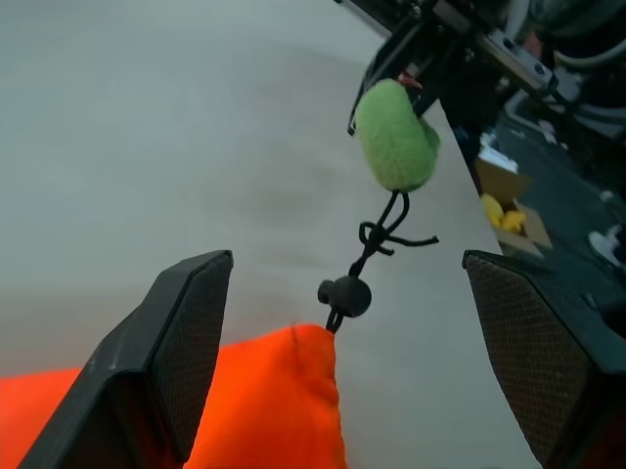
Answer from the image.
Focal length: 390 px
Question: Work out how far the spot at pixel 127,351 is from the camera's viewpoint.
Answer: 6.0 centimeters

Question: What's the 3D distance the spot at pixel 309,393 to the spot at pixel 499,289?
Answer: 6.4 centimeters

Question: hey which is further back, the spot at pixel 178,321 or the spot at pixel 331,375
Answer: The spot at pixel 331,375

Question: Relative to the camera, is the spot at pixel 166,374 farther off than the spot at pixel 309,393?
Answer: No

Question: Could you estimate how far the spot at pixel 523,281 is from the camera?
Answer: 7.5 centimeters

